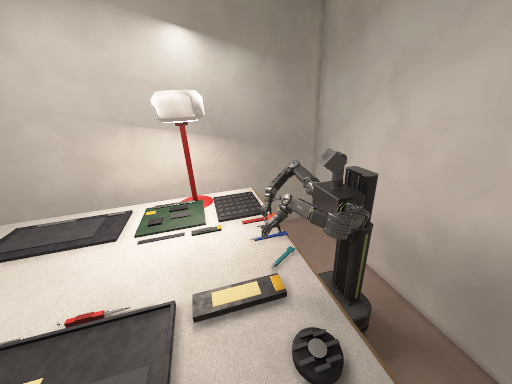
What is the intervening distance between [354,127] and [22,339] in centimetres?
257.8

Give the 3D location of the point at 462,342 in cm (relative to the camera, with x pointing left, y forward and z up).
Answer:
(-137.5, 141.8, -100.2)

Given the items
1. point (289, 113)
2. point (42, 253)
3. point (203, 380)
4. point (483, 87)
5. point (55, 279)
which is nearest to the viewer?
point (203, 380)

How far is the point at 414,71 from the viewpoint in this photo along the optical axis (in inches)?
57.07

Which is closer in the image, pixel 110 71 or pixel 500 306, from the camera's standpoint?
pixel 500 306

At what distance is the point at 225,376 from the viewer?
74.4 cm

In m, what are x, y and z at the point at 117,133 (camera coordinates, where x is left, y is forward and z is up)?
(1.390, 2.137, 0.587)

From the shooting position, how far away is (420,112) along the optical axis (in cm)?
145.3

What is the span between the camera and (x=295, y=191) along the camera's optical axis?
9.685 feet

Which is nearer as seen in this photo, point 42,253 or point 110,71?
point 42,253

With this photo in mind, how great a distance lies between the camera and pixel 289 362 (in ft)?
2.536

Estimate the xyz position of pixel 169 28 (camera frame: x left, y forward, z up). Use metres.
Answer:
(0.792, 1.950, 1.498)

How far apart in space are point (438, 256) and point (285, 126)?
189.2cm

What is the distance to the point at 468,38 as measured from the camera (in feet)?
3.774

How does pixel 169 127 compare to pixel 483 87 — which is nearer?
pixel 483 87

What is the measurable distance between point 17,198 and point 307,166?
317.1 centimetres

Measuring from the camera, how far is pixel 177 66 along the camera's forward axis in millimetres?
2070

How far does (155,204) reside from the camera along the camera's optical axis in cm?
210.7

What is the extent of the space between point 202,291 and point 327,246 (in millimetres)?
1804

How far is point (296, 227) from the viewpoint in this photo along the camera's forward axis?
2.911 m

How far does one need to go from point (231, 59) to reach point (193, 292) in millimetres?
2158

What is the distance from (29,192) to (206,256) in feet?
6.986

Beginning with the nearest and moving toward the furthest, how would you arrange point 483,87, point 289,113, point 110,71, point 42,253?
1. point 483,87
2. point 42,253
3. point 110,71
4. point 289,113
